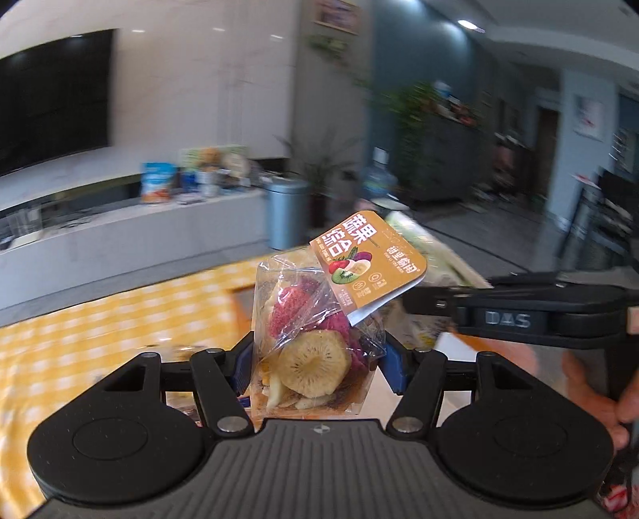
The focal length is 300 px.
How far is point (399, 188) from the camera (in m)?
2.41
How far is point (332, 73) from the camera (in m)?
1.93
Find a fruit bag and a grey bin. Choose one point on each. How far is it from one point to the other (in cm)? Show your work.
Fruit bag: pixel (314, 363), depth ≈ 10.7 cm
Grey bin: pixel (287, 215), depth ≈ 168.9 cm
Difference in the image plane ≈ 38.5 cm
Depth difference = 168.9 − 10.7 = 158.2 cm
Straight-line distance = √(difference in the image plane² + depth difference²) = √(38.5² + 158.2²) = 162.8 cm
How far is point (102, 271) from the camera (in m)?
1.27
